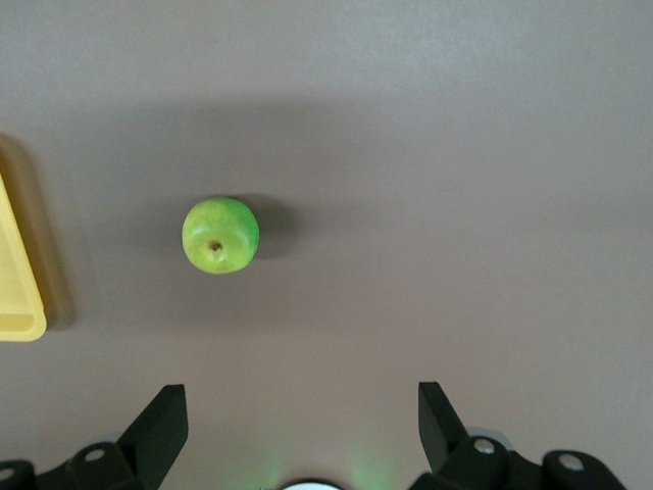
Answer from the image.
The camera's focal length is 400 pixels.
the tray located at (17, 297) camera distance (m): 0.519
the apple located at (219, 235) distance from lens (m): 0.402
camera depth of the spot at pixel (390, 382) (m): 0.555
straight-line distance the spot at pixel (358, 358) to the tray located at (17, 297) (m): 0.462
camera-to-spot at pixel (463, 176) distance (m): 0.433
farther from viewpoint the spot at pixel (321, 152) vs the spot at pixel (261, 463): spot at pixel (261, 463)
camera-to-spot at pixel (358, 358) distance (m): 0.541
